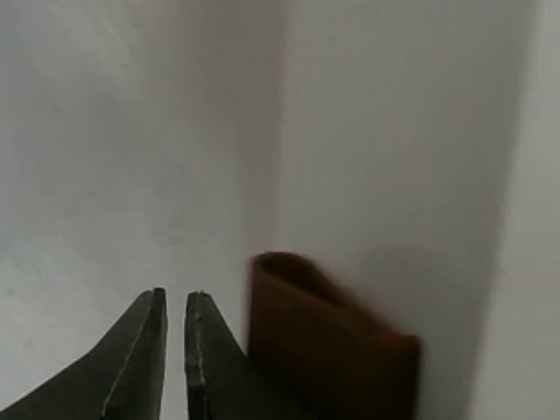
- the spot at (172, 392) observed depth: 24cm.
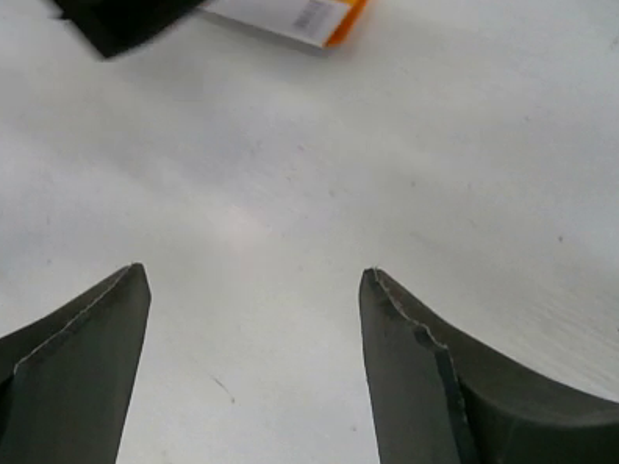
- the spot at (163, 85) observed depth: 45cm.
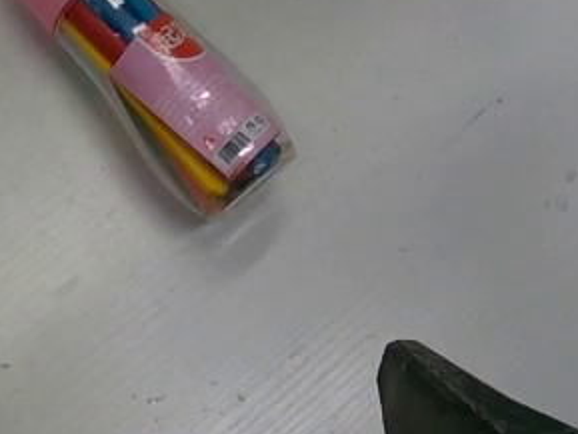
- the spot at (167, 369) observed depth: 29cm.
